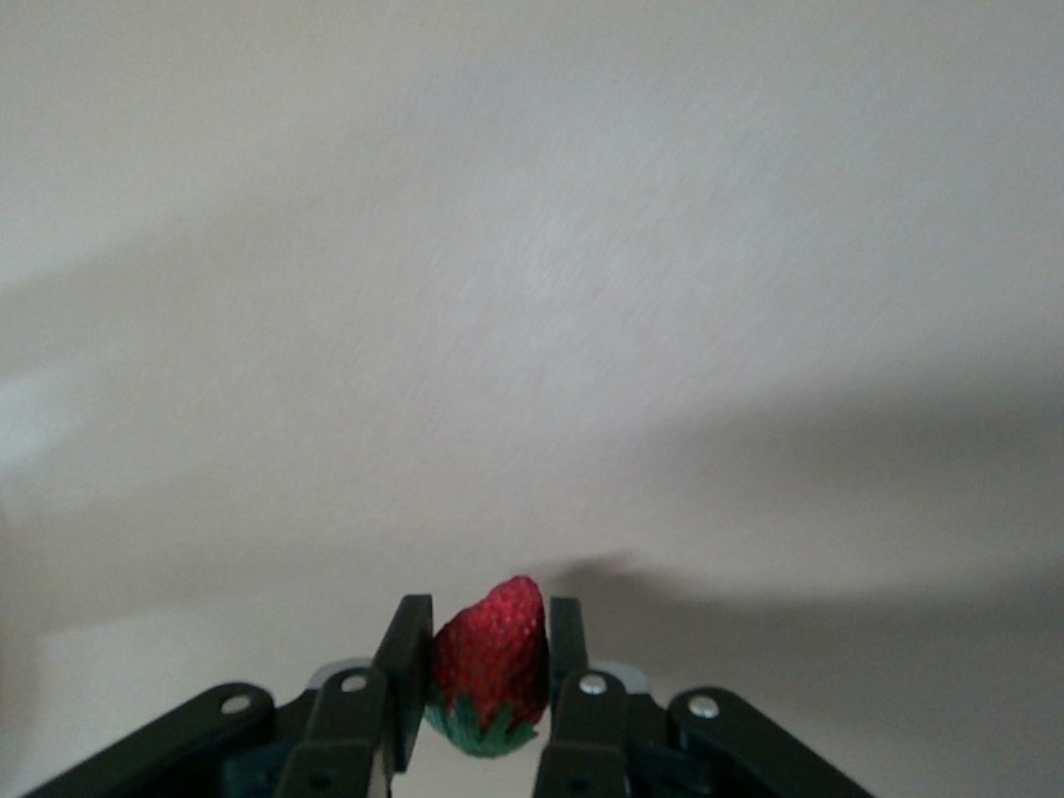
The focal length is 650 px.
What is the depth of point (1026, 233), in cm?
14.4
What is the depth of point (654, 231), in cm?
17.2
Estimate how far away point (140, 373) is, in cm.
24.3
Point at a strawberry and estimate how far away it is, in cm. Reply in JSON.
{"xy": [489, 655], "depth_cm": 13.5}
